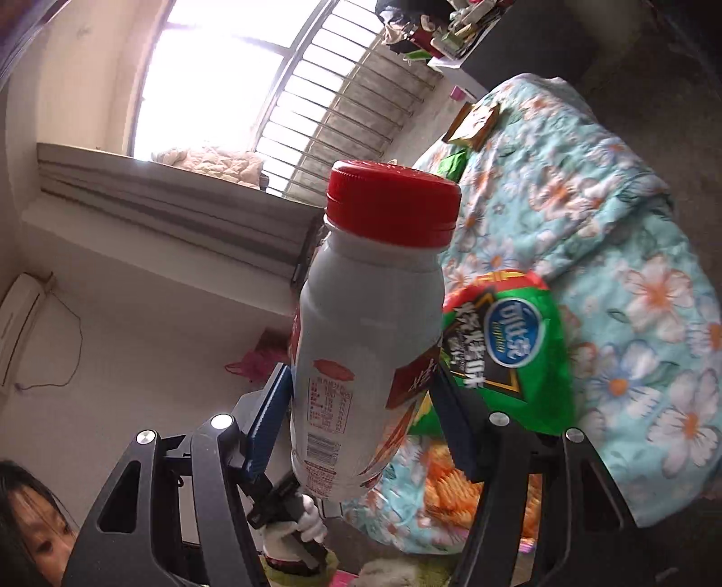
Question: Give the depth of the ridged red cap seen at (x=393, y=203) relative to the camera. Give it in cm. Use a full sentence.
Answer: From where the picture was taken, the ridged red cap seen at (x=393, y=203) is about 6.8 cm away.

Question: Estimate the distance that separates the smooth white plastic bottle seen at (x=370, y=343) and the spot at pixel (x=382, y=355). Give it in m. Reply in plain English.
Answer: Straight-line distance, the smooth white plastic bottle seen at (x=370, y=343) to the spot at pixel (x=382, y=355): 0.005 m.

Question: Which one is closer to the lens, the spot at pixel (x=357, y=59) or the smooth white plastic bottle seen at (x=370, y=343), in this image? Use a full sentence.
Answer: Between the spot at pixel (x=357, y=59) and the smooth white plastic bottle seen at (x=370, y=343), the one more in the foreground is the smooth white plastic bottle seen at (x=370, y=343).

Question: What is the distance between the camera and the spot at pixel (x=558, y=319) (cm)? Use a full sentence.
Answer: The spot at pixel (x=558, y=319) sits 17.2 cm from the camera.

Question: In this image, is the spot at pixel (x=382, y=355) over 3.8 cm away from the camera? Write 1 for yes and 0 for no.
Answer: 1

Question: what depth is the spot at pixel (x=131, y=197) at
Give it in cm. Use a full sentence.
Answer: From where the picture was taken, the spot at pixel (x=131, y=197) is about 109.9 cm away.

